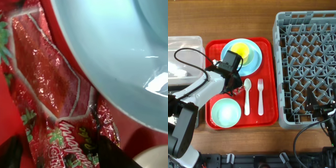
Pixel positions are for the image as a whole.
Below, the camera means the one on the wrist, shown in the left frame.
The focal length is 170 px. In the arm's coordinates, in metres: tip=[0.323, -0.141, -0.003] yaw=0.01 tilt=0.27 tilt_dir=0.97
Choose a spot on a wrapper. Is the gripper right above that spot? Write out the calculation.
Wrapper: pixel (50, 89)
Going straight down, the gripper lands at: (58, 143)
Error right in the image ~ -0.005 m
Error up in the image ~ 0.033 m
Image right, in the arm's axes = (cos(yaw), sin(yaw)) = (cos(0.01), sin(0.01)) = (1.000, 0.010)
Image up, in the arm's axes = (-sin(yaw), cos(yaw)) = (-0.010, 1.000)
Move = error right * image right + error up * image up = -0.005 * (1.000, 0.010) + 0.033 * (-0.010, 1.000) = (-0.005, 0.033) m
Target = tip + move = (0.323, -0.141) + (-0.005, 0.033) = (0.318, -0.108) m
Length of the move = sqrt((-0.005)**2 + 0.033**2) = 0.033 m
Lined up (within 0.02 m)? 0.033 >= 0.02, so no
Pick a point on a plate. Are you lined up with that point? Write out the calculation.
Plate: pixel (142, 59)
Going straight down, the gripper lands at: (58, 143)
Error right in the image ~ 0.049 m
Error up in the image ~ 0.048 m
Image right, in the arm's axes = (cos(yaw), sin(yaw)) = (cos(0.01), sin(0.01)) = (1.000, 0.010)
Image up, in the arm's axes = (-sin(yaw), cos(yaw)) = (-0.010, 1.000)
Move = error right * image right + error up * image up = 0.049 * (1.000, 0.010) + 0.048 * (-0.010, 1.000) = (0.049, 0.048) m
Target = tip + move = (0.323, -0.141) + (0.049, 0.048) = (0.372, -0.093) m
Length of the move = sqrt(0.049**2 + 0.048**2) = 0.069 m
Lined up (within 0.02 m)? 0.069 >= 0.02, so no
